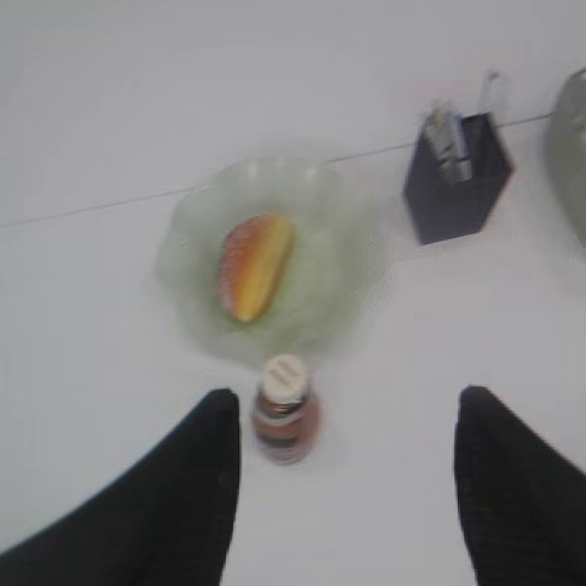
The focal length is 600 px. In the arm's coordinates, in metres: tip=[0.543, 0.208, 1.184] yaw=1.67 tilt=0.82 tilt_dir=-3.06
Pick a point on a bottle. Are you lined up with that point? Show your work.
Bottle: at (285, 418)
Where the gripper would land if lowered vertically: (331, 535)
Offset right in the picture ≈ -0.034 m
Offset up in the picture ≈ 0.072 m
Picture right, in the arm's axes = (cos(yaw), sin(yaw)) = (cos(1.67), sin(1.67)) = (-0.099, 0.995)
Picture up, in the arm's axes = (-sin(yaw), cos(yaw)) = (-0.995, -0.099)
Move = offset right × picture right + offset up × picture up = -0.034 × (-0.099, 0.995) + 0.072 × (-0.995, -0.099) = (-0.068, -0.041) m
New position = tip + move = (0.543, 0.208) + (-0.068, -0.041) = (0.475, 0.167) m
Length of the move = √((-0.068)² + (-0.041)²) = 0.079 m
Lined up (within 0.02 m)? 0.079 ≥ 0.02, so no
